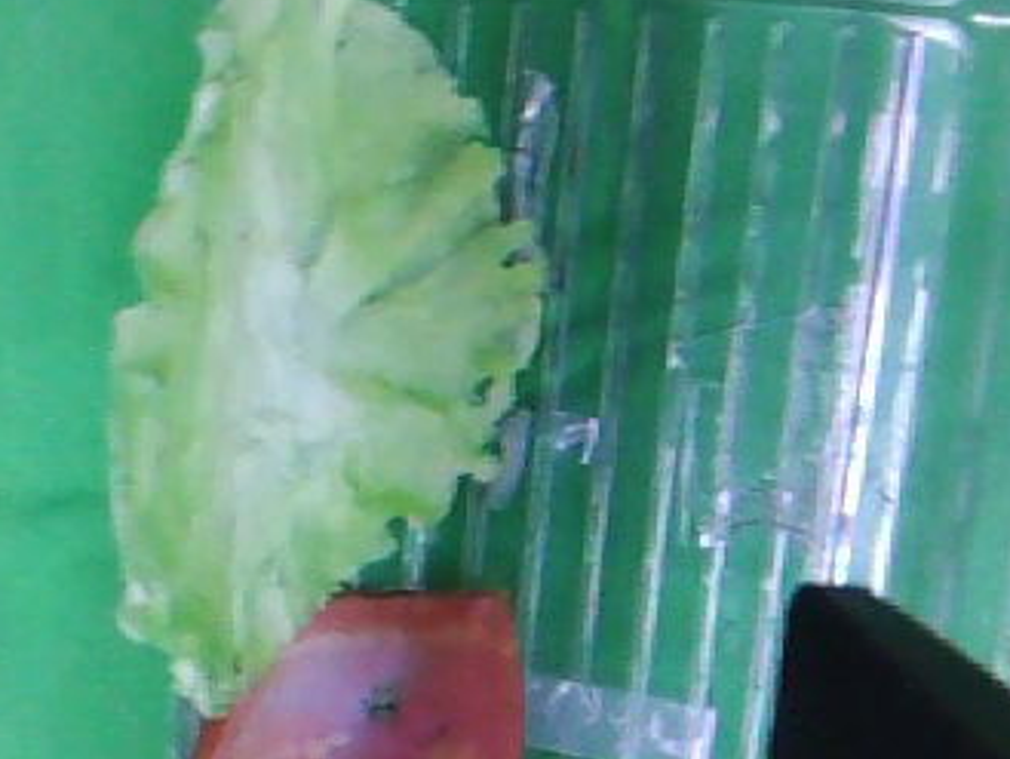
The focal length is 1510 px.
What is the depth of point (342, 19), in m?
0.25
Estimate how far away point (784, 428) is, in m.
0.27
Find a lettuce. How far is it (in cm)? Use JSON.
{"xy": [330, 330], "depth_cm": 25.0}
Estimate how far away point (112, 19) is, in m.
0.26
